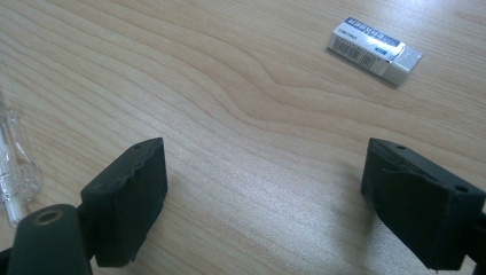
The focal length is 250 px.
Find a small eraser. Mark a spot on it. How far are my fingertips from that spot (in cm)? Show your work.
Where the fingertips would meet: pixel (262, 151), depth ≈ 11.2 cm
Small eraser: pixel (371, 48), depth ≈ 12.5 cm
Forward = object depth - fingertip depth = 12.5 - 11.2 = 1.3 cm
Right of the fingertips ≈ 5.6 cm
Down from the fingertips ≈ -5.1 cm
Distance = √(forward² + right² + down²) = √(1.3² + 5.6² + (-5.1)²) = 7.7 cm
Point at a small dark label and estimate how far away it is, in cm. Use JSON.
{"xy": [360, 25], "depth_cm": 13.2}
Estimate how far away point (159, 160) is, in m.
0.083
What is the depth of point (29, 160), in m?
0.109
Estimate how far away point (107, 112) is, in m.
0.121
